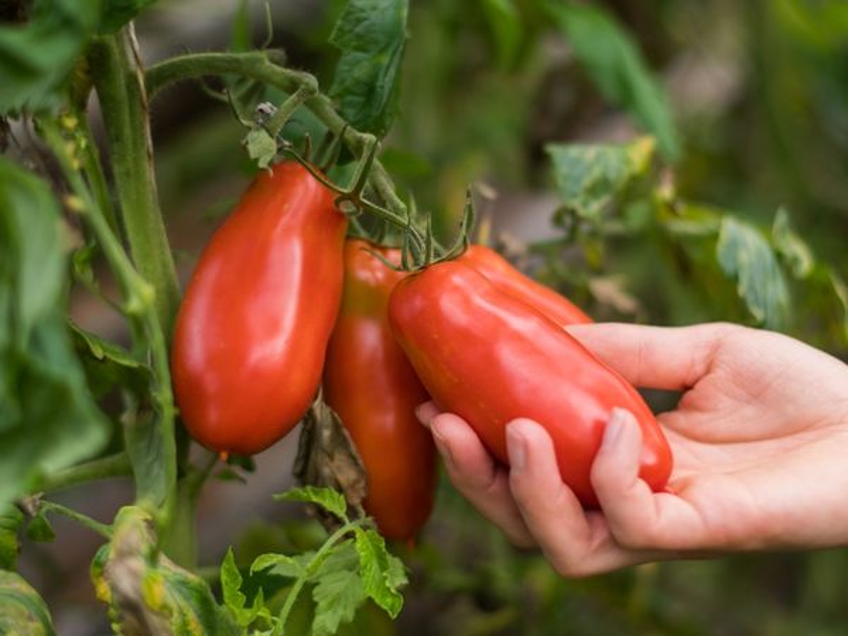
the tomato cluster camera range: 65.2 cm
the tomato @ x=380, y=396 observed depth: 65.1 cm
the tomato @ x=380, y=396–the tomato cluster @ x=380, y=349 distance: 1.7 cm
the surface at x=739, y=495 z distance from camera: 62.0 cm
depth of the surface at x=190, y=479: 65.9 cm
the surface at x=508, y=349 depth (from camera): 61.0 cm
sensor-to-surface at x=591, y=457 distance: 60.0 cm
